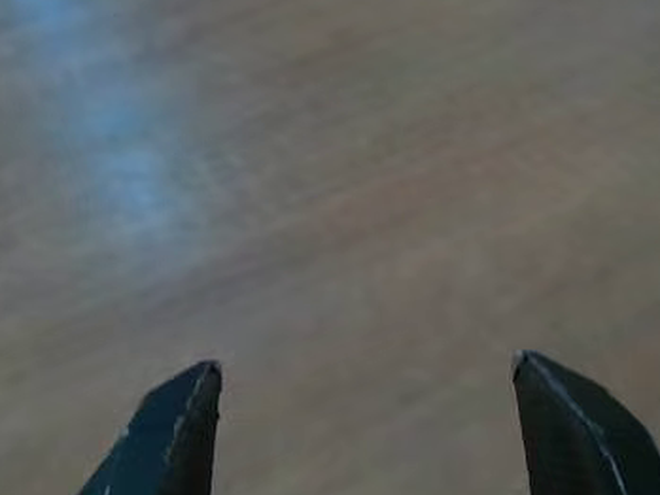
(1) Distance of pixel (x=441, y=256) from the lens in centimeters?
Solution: approx. 27.1 centimeters
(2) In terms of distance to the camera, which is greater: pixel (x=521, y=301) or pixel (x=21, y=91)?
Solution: pixel (x=21, y=91)
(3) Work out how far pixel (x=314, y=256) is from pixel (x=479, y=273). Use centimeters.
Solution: approx. 5.8 centimeters
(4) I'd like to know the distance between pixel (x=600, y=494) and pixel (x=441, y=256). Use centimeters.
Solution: approx. 19.3 centimeters
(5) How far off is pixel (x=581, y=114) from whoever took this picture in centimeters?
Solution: approx. 32.8 centimeters
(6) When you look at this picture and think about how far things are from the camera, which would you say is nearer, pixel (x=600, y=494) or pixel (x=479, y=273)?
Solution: pixel (x=600, y=494)
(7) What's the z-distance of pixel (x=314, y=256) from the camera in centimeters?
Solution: approx. 28.0 centimeters
